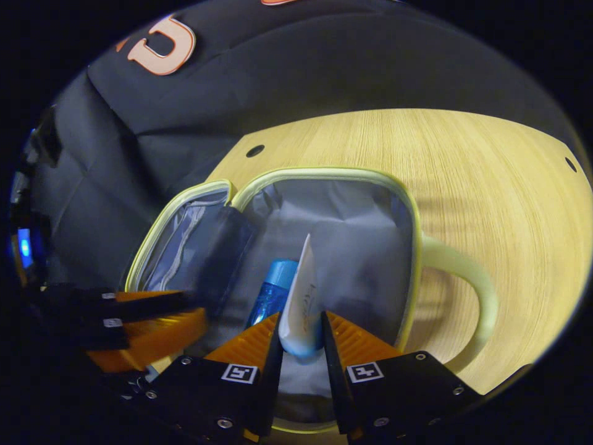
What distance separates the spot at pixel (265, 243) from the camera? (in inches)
10 inches
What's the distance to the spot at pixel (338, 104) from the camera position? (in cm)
37 centimeters
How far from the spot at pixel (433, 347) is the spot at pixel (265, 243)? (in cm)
24 centimeters
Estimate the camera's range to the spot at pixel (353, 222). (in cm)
22 centimeters
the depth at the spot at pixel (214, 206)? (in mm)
313 millimeters
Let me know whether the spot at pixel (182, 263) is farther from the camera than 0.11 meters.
yes
